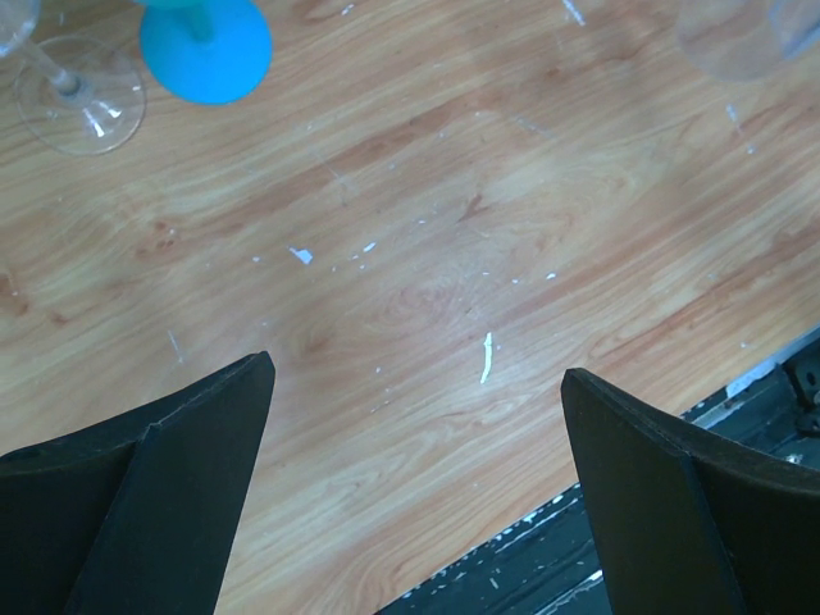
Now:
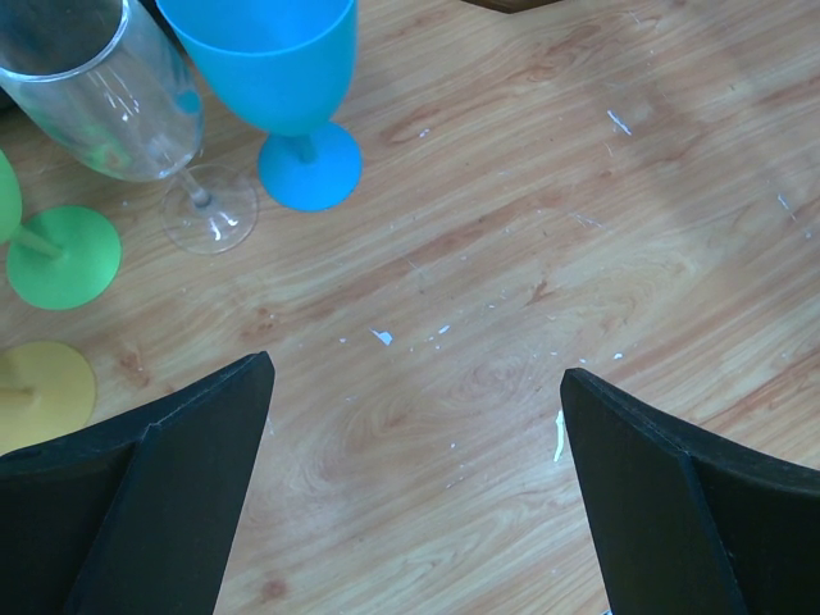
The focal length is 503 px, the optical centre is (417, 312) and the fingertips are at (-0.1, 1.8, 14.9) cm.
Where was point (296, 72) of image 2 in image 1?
out of view
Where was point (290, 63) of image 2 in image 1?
out of view
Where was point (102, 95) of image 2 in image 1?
out of view
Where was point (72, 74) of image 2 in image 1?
out of view
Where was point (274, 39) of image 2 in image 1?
out of view
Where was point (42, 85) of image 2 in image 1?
out of view
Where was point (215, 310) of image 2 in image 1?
[103, 224]
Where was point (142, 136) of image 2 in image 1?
out of view
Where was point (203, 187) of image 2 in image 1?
[66, 69]
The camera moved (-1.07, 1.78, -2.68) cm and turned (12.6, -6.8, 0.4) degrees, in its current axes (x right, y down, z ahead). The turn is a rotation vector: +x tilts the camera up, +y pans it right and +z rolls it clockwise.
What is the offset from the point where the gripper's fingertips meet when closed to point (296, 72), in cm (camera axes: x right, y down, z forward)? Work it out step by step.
In image 1: out of view, so can't triangulate
Estimated depth ~ 21.5 cm
Right of the camera = (x - centre x) * depth / focal length = (296 - 417) * 21.5 / 503 = -5.2 cm
Down from the camera = (y - centre y) * depth / focal length = (72 - 312) * 21.5 / 503 = -10.3 cm
Offset = (right, down, depth) - fingertips = (-5.2, -10.3, 21.5) - (-0.1, 1.8, 14.9) = (-5.1, -12.1, 6.6) cm
Would the fingertips close on that exact spot? no
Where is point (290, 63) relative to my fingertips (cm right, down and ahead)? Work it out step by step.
In image 1: out of view, so can't triangulate
Estimated depth ~ 20.8 cm
Right of the camera = (x - centre x) * depth / focal length = (290 - 417) * 20.8 / 503 = -5.3 cm
Down from the camera = (y - centre y) * depth / focal length = (63 - 312) * 20.8 / 503 = -10.3 cm
Offset = (right, down, depth) - fingertips = (-5.3, -10.3, 20.8) - (-0.1, 1.8, 14.9) = (-5.2, -12.1, 5.9) cm
Would the fingertips close on that exact spot? no
